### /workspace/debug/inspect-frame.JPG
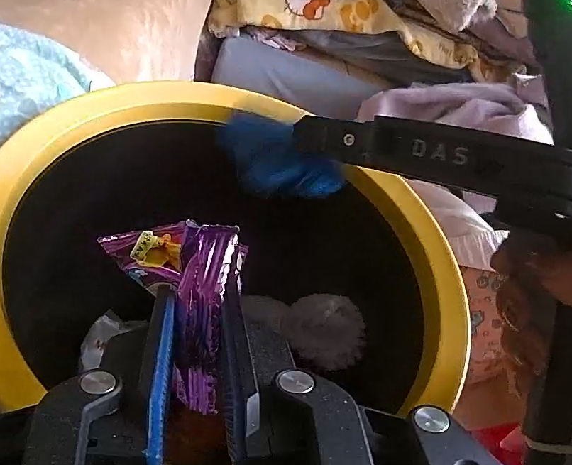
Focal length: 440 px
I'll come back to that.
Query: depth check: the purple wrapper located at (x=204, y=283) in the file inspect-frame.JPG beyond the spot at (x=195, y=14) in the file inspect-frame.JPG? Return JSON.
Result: {"estimate": false}
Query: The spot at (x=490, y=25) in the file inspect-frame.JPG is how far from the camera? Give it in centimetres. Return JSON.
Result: {"estimate_cm": 81.8}
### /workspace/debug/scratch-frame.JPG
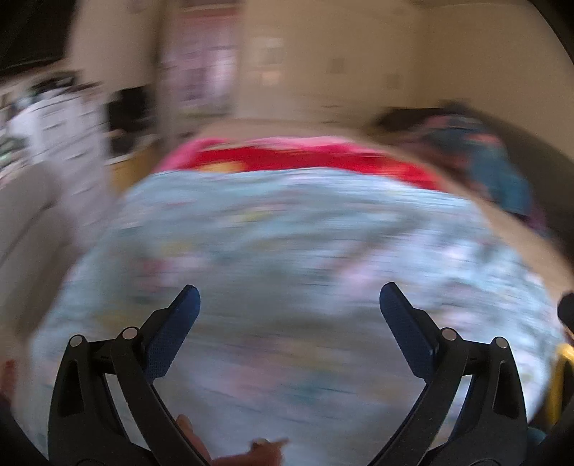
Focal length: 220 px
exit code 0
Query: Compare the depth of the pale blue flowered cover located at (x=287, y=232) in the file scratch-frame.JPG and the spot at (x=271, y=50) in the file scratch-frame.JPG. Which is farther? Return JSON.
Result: {"estimate": "spot at (x=271, y=50) in the file scratch-frame.JPG"}
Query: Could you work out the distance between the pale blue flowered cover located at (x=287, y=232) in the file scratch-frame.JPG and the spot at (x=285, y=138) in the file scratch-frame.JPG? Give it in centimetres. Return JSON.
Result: {"estimate_cm": 60.3}
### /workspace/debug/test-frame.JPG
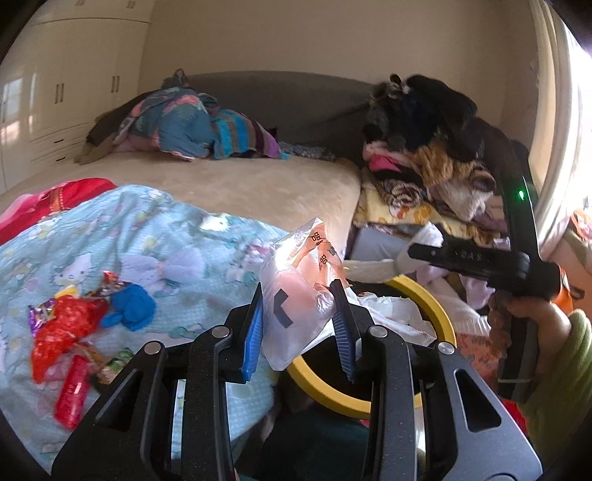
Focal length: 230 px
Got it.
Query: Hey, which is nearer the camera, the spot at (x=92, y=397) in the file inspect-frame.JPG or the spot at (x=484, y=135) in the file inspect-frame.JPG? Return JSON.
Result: {"estimate": "spot at (x=92, y=397) in the file inspect-frame.JPG"}
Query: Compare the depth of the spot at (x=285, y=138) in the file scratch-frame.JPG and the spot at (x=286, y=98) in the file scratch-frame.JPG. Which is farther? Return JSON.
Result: {"estimate": "spot at (x=286, y=98) in the file scratch-frame.JPG"}
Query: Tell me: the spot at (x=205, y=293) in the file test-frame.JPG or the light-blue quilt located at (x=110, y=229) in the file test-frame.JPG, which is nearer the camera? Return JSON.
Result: {"estimate": "spot at (x=205, y=293) in the file test-frame.JPG"}
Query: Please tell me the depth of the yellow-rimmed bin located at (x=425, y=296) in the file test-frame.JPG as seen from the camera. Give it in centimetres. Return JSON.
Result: {"estimate_cm": 33.5}
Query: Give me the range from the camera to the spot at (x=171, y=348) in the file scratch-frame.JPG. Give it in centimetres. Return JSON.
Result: {"estimate_cm": 7.3}
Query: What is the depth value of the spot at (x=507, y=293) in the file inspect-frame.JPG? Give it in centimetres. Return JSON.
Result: {"estimate_cm": 16.1}
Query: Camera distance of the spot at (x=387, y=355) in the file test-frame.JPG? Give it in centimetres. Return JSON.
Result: {"estimate_cm": 6.1}
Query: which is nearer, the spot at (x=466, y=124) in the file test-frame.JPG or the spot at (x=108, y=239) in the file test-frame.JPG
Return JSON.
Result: {"estimate": "spot at (x=108, y=239) in the file test-frame.JPG"}
